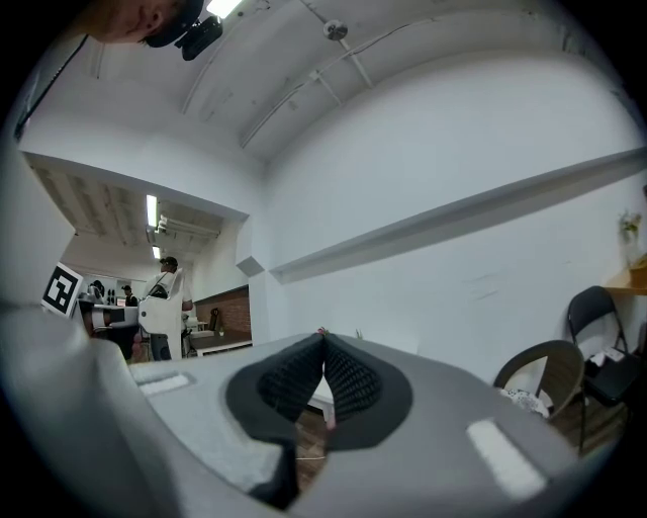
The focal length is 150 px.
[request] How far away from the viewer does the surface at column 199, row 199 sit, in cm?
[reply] Roughly 123.3 cm.
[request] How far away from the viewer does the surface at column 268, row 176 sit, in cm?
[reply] Roughly 198.2 cm.
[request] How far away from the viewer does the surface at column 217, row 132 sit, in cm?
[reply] Roughly 150.0 cm.
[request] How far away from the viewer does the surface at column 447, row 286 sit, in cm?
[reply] Roughly 75.3 cm.
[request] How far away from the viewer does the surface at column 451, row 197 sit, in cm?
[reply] Roughly 65.9 cm.
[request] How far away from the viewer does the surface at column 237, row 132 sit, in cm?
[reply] Roughly 170.1 cm.
